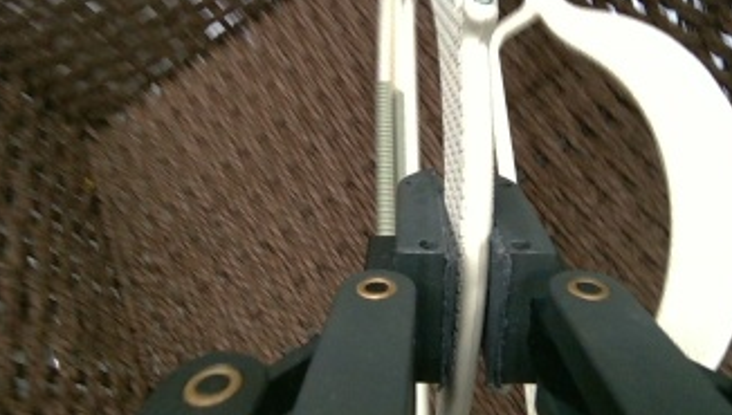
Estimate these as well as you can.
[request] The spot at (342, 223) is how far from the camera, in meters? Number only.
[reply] 0.222
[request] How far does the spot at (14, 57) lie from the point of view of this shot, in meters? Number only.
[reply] 0.244
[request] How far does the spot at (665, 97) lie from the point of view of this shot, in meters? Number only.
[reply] 0.119
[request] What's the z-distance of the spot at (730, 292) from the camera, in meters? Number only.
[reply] 0.104
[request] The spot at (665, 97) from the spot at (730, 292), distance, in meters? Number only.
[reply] 0.050
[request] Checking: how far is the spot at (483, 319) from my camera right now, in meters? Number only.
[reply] 0.086
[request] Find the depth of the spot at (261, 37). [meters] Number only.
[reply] 0.280
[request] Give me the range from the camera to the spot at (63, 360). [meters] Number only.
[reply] 0.183
